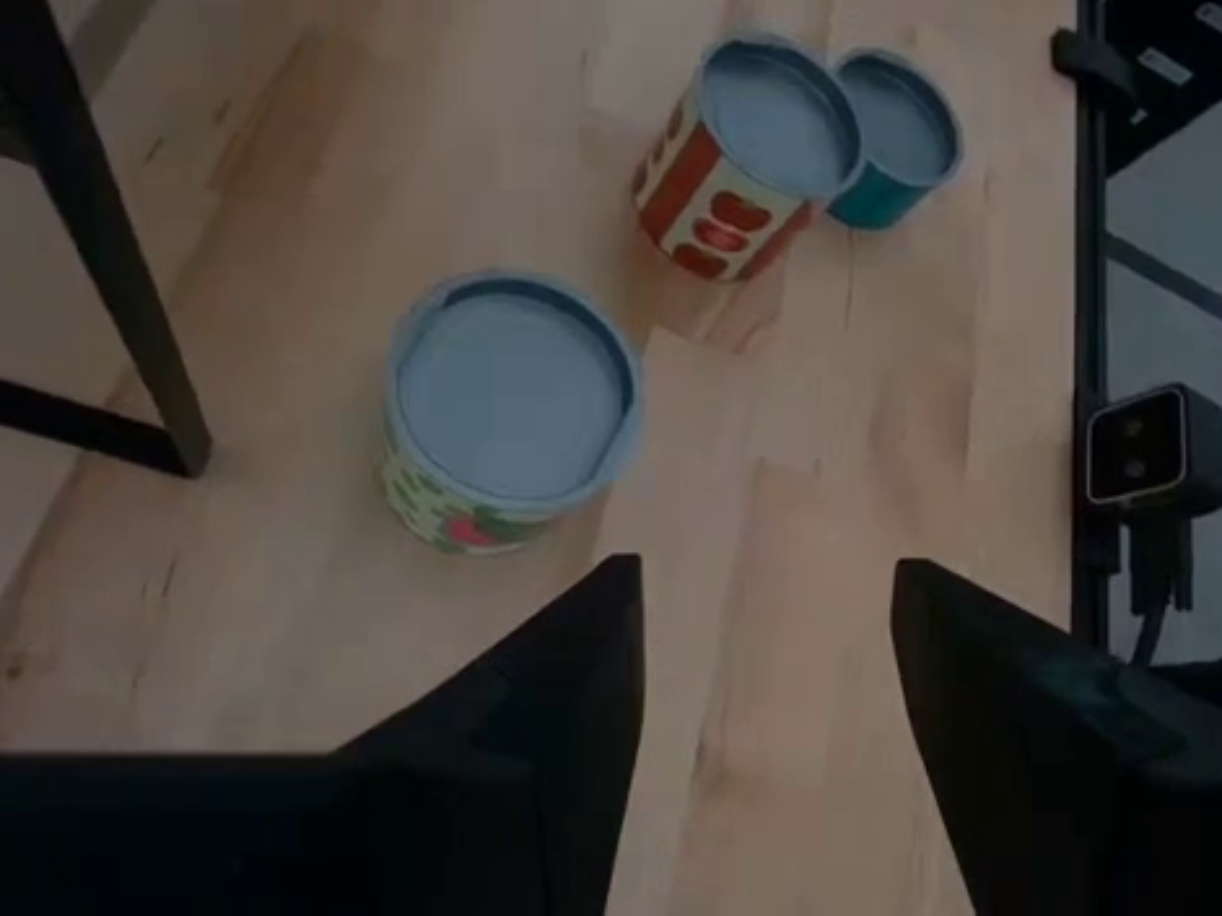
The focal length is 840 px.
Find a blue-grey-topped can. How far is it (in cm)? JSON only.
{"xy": [911, 125], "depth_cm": 34.6}
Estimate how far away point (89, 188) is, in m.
0.11
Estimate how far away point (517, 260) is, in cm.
28.4
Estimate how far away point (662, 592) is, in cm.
26.9
